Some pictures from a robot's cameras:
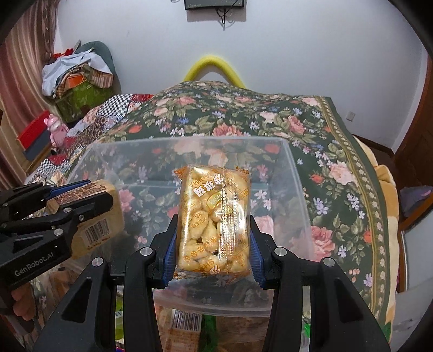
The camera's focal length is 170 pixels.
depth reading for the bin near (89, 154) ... 18.3 cm
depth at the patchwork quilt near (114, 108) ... 70.4 cm
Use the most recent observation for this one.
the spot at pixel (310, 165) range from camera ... 23.5 cm
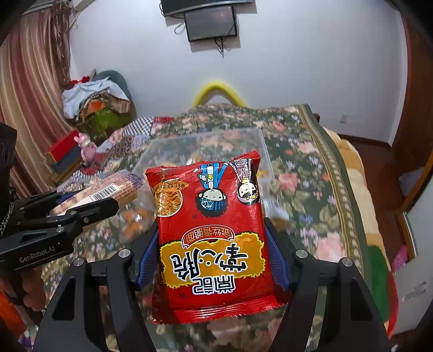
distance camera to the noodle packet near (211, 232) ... 9.6 cm
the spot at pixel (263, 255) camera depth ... 8.6 cm
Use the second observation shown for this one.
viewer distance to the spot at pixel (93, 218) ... 11.4 cm
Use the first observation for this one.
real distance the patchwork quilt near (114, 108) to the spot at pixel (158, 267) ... 89.6 cm
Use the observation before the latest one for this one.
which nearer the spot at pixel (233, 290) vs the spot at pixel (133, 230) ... the spot at pixel (233, 290)
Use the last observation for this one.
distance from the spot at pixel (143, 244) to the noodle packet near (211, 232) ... 4.0 cm
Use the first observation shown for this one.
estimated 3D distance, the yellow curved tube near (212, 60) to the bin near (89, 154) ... 119.5 cm
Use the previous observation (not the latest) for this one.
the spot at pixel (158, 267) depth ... 6.8 cm
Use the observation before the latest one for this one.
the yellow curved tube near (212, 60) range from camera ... 101.2 cm
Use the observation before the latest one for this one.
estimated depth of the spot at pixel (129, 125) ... 31.6 cm
